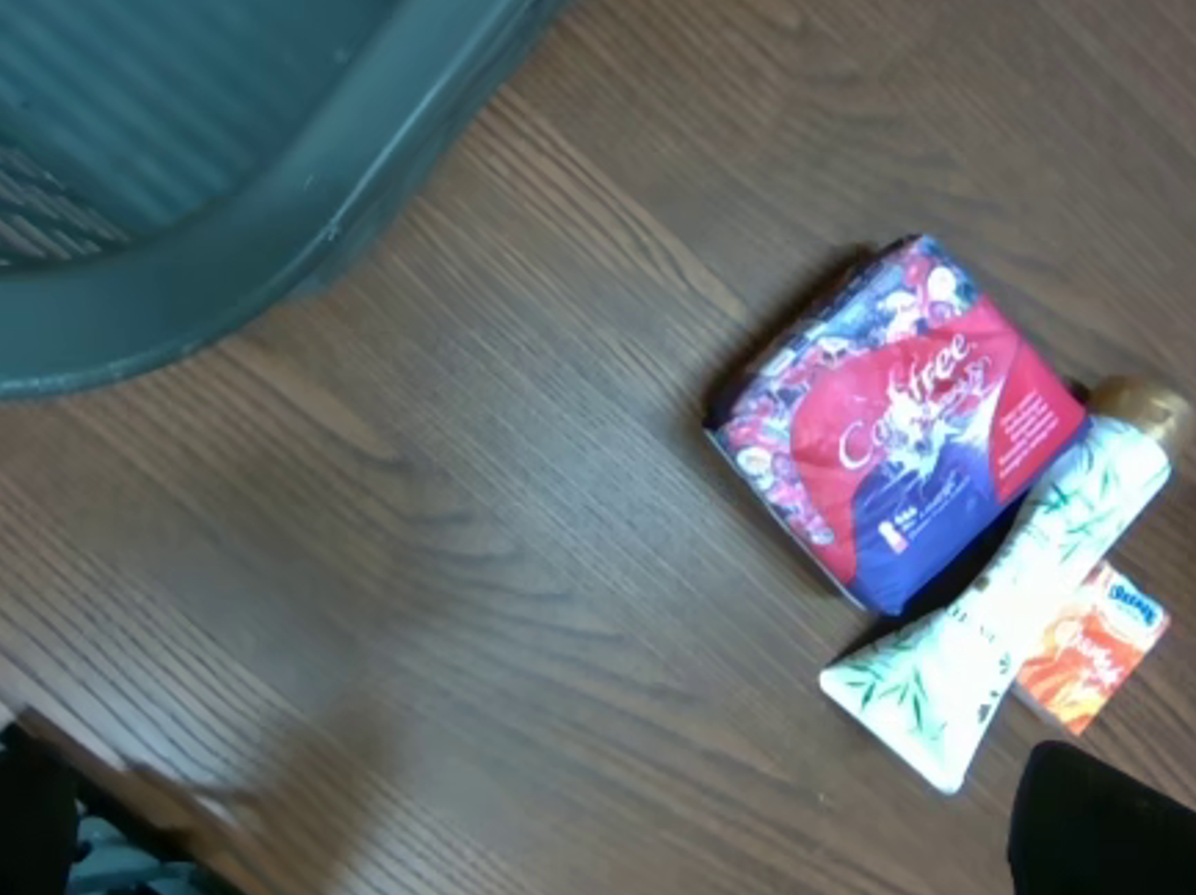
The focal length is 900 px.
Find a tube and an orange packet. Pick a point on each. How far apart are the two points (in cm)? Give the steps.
Tube: at (921, 683), depth ≈ 40.3 cm
Orange packet: at (1111, 622), depth ≈ 42.5 cm
Difference across the image ≈ 10.4 cm
Depth difference = 42.5 - 40.3 = 2.2 cm
Distance = √(difference across the image² + depth difference²) = √(10.4² + 2.2²) = 10.6 cm
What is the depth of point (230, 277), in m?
0.18
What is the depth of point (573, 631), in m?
0.43
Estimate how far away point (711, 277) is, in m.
0.43
